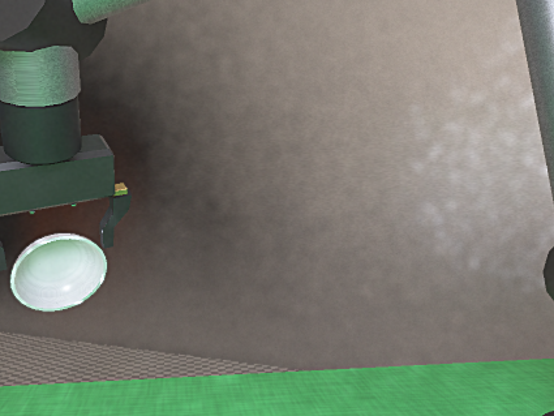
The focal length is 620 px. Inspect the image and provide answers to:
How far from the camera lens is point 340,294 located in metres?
2.825

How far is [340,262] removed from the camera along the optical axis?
2819 mm

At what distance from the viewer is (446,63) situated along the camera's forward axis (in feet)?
8.558

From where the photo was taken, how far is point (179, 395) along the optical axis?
0.696 m
